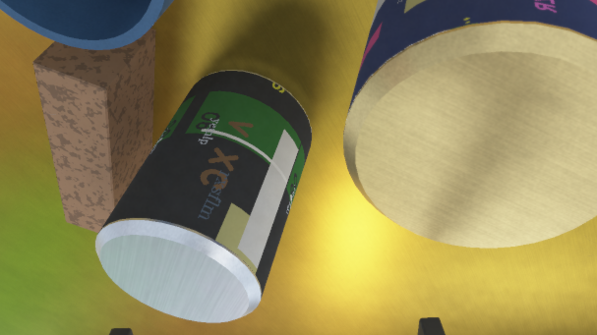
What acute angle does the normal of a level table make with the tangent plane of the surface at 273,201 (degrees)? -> 0
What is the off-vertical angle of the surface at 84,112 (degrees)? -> 90
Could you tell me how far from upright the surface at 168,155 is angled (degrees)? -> 0
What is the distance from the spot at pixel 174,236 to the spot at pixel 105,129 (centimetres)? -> 8.2
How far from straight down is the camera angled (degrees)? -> 46
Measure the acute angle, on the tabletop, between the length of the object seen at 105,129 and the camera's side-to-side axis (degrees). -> 75
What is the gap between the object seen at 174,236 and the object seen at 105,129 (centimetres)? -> 2.0
